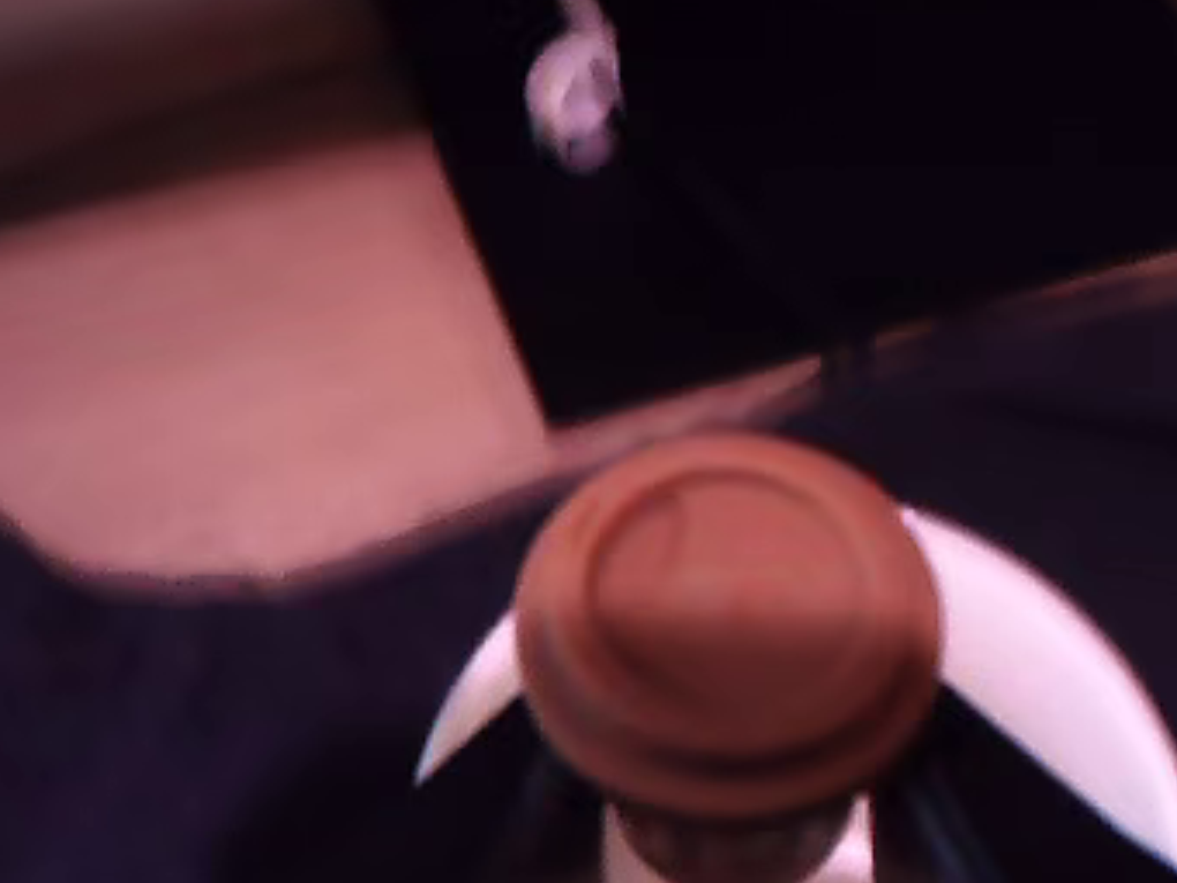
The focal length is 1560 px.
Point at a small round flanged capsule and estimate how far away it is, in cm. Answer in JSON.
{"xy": [732, 631], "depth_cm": 10.6}
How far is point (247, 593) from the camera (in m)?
0.252
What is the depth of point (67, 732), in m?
0.234
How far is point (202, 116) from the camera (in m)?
0.350
